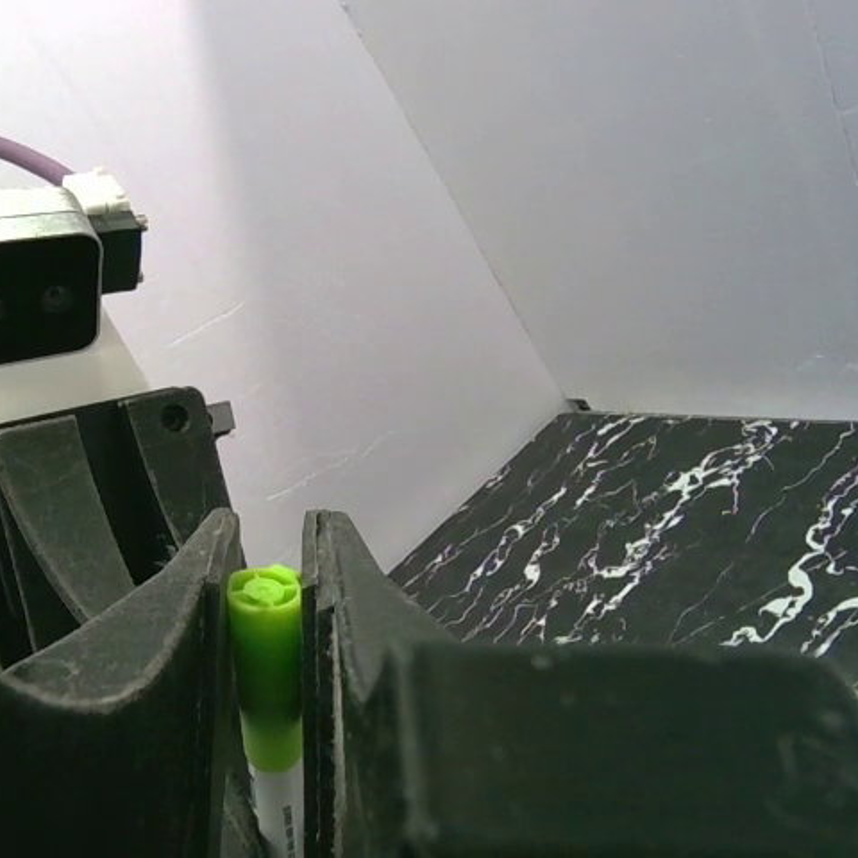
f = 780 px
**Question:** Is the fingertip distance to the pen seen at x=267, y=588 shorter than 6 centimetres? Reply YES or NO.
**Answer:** YES.

